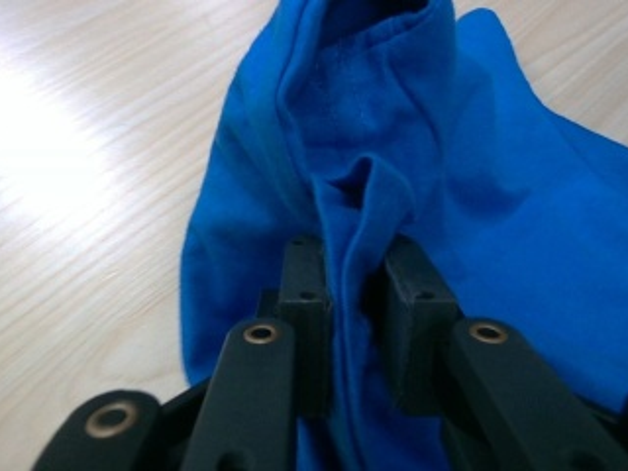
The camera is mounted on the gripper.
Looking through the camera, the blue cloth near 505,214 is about 16.2cm away.
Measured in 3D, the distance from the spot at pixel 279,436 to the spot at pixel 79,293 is 14.1cm.
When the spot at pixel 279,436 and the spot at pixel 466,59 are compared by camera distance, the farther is the spot at pixel 466,59.
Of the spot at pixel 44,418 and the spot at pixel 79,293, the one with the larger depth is the spot at pixel 79,293.
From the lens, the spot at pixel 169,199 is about 18.3cm away.
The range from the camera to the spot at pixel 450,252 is 15.5cm.
